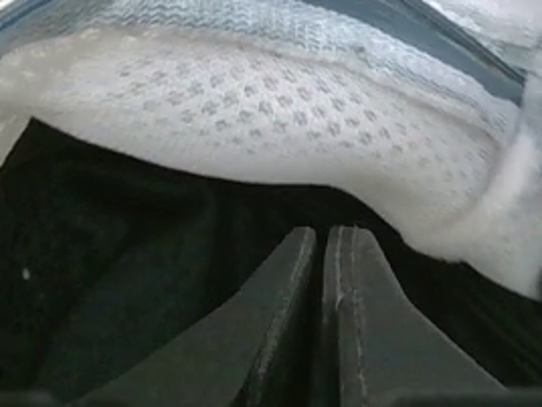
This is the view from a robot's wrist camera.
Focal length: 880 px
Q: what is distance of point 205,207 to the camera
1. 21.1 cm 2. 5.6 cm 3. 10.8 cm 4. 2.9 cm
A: 1
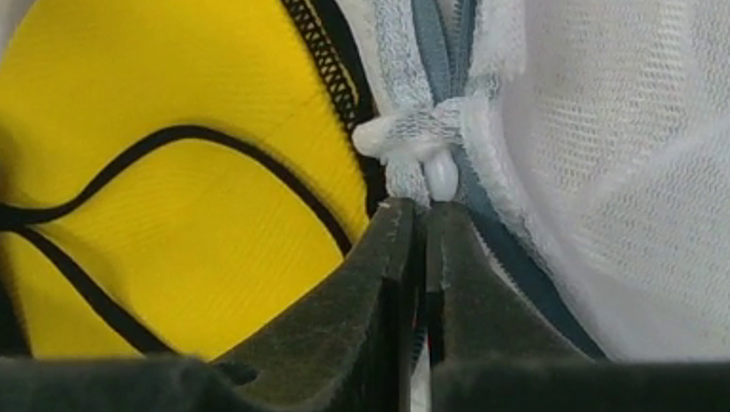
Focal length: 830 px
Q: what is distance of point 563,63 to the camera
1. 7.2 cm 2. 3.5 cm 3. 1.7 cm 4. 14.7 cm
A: 4
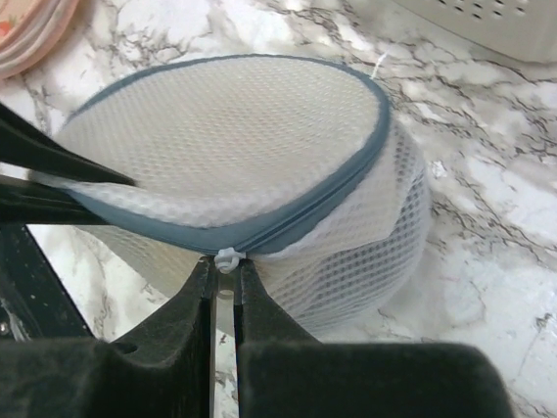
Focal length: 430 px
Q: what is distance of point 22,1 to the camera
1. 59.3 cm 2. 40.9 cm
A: 2
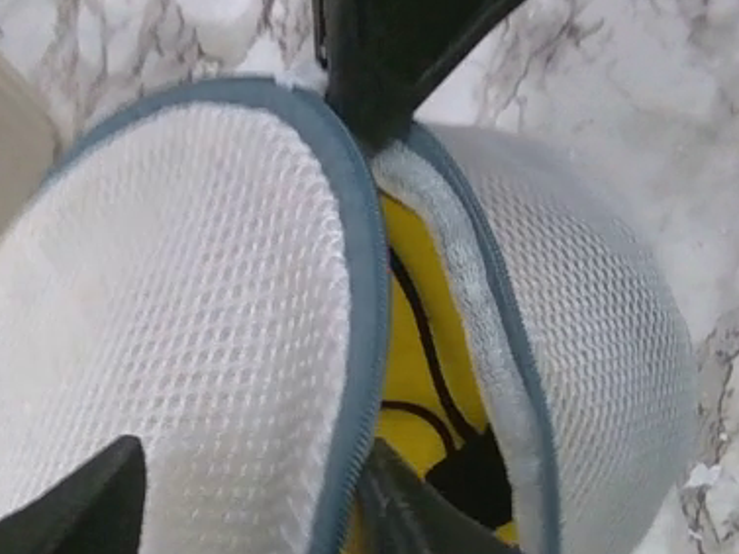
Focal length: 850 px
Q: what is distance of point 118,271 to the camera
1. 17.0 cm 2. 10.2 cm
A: 1
